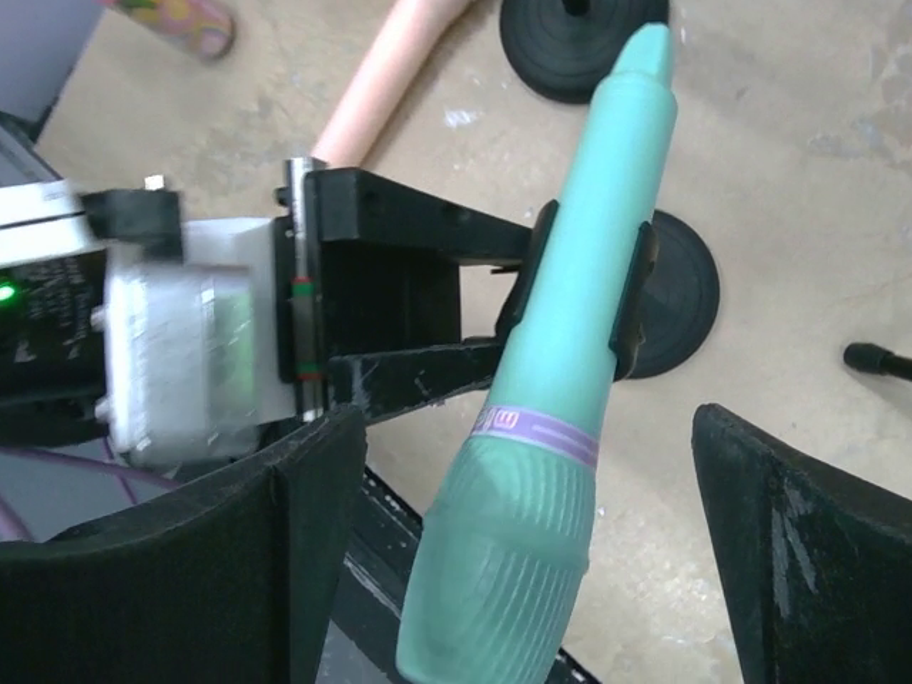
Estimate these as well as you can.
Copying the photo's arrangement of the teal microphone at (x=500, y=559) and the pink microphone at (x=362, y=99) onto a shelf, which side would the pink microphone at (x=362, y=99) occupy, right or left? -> left
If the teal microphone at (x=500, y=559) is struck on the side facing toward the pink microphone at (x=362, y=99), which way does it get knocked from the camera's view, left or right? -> right
